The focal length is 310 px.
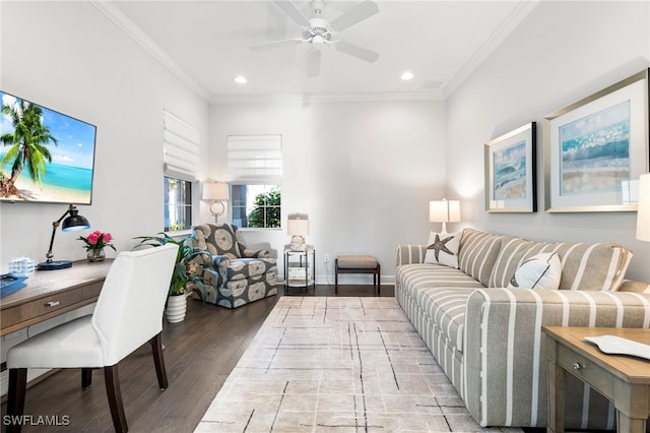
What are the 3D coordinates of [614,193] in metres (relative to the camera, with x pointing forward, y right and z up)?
(1.89, 1.76, 0.14)

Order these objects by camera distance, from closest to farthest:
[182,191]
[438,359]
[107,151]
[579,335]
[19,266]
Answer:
1. [579,335]
2. [19,266]
3. [438,359]
4. [107,151]
5. [182,191]

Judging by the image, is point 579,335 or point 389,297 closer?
point 579,335

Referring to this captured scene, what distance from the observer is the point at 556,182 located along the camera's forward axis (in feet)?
7.87

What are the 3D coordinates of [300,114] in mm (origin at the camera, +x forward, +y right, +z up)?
(4848, -388, 1591)

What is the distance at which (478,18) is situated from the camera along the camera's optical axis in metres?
2.89

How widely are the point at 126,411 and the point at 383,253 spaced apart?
3.72m

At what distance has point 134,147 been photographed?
3.11 metres

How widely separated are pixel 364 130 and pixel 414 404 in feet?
12.7

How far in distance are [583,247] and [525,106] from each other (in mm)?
1519

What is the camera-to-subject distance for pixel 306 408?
178 cm

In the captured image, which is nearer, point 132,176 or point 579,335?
point 579,335

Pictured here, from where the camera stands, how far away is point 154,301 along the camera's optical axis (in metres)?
1.85

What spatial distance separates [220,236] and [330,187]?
5.85 feet

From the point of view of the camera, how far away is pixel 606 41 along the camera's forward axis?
1953 millimetres

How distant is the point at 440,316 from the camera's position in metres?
2.05

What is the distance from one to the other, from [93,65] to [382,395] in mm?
3325

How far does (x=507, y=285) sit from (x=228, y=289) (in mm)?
2820

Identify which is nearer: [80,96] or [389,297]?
[80,96]

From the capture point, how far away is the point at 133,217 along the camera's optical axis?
3.07 m

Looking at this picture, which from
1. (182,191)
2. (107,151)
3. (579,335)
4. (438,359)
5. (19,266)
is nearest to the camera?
(579,335)

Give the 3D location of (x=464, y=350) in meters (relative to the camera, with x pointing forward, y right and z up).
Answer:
(1.66, 0.75, -0.71)

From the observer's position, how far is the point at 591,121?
2055 millimetres
